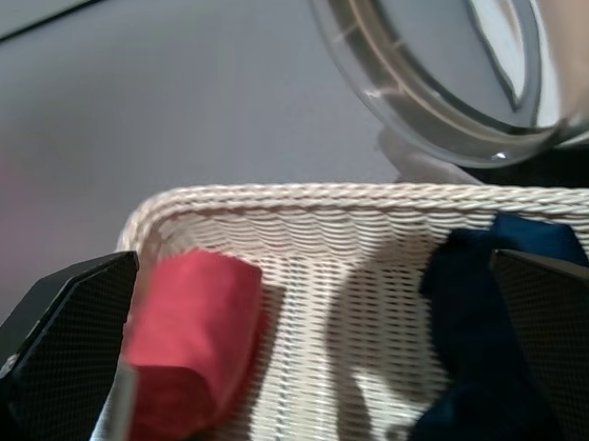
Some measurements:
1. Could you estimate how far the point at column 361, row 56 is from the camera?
approximately 37.5 cm
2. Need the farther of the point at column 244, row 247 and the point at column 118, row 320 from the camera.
the point at column 244, row 247
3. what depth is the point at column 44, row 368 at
approximately 6.6 cm
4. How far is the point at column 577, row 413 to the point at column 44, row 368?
approximately 9.3 cm
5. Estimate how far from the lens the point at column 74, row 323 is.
approximately 7.6 cm
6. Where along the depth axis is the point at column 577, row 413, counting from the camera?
approximately 7.5 cm
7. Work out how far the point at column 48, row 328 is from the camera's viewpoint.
approximately 6.8 cm
